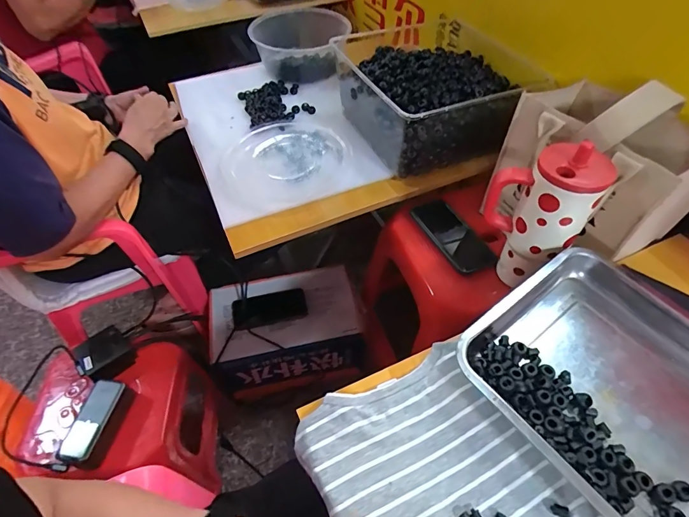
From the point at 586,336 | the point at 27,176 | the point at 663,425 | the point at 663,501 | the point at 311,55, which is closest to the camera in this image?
the point at 663,501

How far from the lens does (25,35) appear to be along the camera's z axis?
97.2 centimetres

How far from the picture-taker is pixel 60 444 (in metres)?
0.61

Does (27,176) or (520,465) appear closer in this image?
(520,465)

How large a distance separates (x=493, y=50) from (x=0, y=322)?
1.41 meters

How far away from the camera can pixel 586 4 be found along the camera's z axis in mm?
819

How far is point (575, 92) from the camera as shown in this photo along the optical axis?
23.44 inches

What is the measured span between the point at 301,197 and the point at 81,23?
3.131 ft

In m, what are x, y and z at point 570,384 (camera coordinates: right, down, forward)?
(0.244, 0.136, 0.424)

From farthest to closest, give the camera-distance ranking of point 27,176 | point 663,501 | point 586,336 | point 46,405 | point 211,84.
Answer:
point 211,84 → point 46,405 → point 27,176 → point 586,336 → point 663,501

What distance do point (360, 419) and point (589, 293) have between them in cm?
33.2

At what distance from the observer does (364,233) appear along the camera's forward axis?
998 millimetres

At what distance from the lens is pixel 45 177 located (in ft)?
1.78

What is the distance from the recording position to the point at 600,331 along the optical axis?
1.547 ft

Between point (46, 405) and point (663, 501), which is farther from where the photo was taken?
point (46, 405)

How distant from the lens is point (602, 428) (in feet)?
1.30

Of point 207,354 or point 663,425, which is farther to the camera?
point 207,354

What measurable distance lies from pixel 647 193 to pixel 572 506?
36.1cm

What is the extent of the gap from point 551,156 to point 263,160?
479 mm

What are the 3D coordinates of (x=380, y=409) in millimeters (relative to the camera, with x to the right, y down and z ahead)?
(39, 162, 422)

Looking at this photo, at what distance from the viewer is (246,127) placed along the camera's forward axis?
0.81 m

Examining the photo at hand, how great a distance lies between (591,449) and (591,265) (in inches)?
8.71

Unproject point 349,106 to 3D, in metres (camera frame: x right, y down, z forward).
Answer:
(0.011, -0.319, 0.827)
